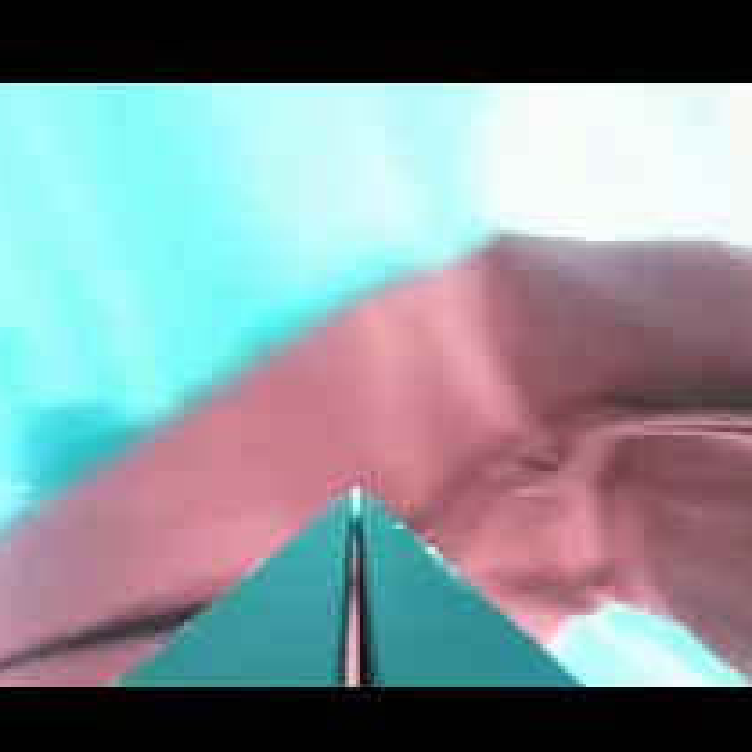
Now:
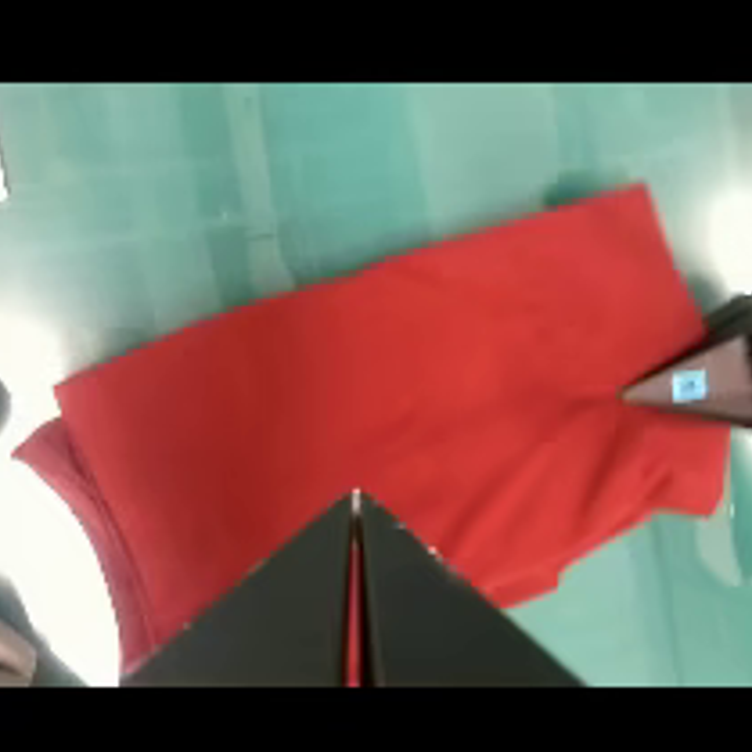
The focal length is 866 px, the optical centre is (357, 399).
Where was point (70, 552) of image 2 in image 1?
out of view
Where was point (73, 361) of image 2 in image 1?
out of view
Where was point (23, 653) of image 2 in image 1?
out of view
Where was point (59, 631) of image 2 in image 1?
out of view
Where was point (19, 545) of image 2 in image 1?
out of view
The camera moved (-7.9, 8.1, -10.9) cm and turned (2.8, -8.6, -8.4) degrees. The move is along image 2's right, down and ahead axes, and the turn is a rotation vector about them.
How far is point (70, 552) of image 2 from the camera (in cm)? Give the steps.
In image 1: out of view, so can't triangulate
Estimated depth: about 43.0 cm
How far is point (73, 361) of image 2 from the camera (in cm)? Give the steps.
In image 1: out of view, so can't triangulate
Estimated depth: about 42.7 cm
